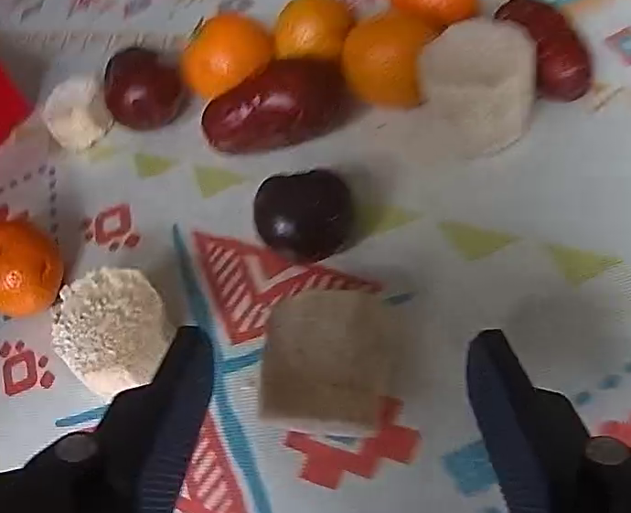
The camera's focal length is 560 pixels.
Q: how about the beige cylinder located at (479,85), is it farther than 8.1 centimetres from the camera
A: yes
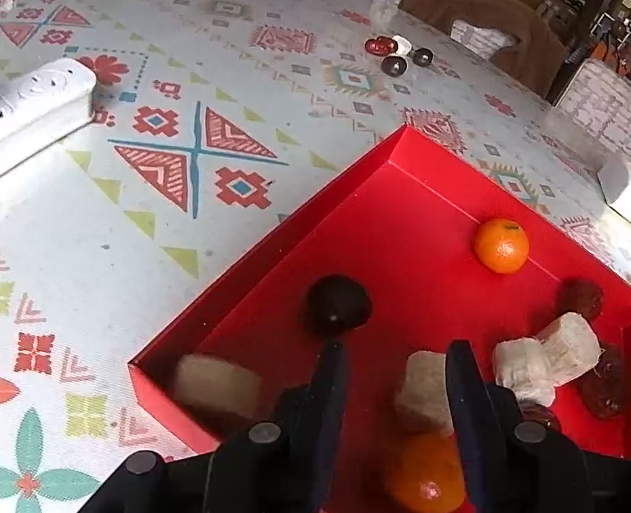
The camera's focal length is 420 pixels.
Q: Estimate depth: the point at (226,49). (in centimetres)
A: 33
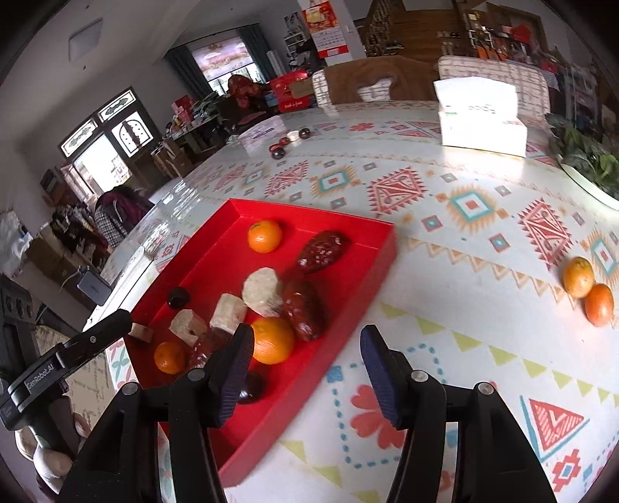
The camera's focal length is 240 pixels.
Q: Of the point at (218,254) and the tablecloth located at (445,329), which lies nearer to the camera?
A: tablecloth located at (445,329)
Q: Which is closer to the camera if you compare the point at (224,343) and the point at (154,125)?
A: point at (224,343)
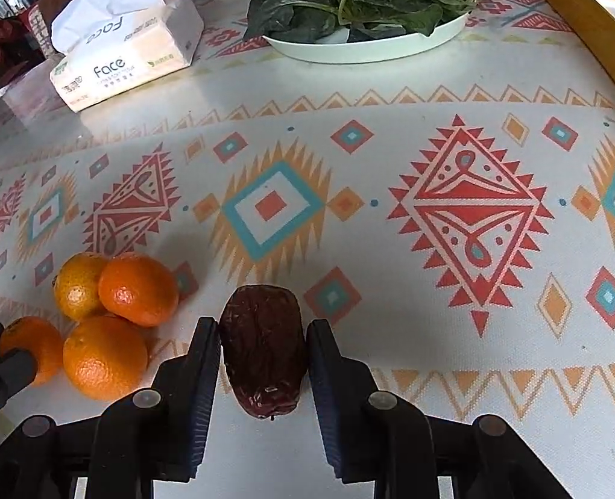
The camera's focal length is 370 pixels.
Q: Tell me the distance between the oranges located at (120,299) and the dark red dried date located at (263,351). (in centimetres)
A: 6
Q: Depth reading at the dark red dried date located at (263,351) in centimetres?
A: 10
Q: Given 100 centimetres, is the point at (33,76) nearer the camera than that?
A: yes
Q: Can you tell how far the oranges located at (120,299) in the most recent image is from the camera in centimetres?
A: 13
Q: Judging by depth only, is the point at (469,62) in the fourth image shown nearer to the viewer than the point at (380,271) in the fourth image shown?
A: no
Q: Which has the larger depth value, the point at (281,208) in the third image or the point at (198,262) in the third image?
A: point at (198,262) in the third image
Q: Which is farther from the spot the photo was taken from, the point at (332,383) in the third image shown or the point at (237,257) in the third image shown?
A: point at (237,257) in the third image shown
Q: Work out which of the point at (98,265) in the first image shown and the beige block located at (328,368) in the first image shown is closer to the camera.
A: beige block located at (328,368) in the first image shown
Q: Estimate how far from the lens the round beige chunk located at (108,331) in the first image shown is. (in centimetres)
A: 14
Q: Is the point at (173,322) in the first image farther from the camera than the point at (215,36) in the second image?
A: no
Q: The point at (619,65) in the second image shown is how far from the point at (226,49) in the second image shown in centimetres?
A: 279
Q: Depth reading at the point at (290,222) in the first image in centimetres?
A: 15
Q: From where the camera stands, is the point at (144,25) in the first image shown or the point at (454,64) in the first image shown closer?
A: point at (454,64) in the first image shown
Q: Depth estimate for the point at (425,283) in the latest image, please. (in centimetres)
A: 13
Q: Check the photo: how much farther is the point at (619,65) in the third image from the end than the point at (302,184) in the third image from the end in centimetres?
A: 172
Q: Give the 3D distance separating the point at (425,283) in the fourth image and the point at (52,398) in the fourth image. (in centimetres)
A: 18
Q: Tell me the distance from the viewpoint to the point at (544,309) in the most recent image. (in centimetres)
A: 11
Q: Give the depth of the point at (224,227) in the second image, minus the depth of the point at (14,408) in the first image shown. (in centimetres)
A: 4
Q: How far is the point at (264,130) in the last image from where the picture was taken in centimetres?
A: 20
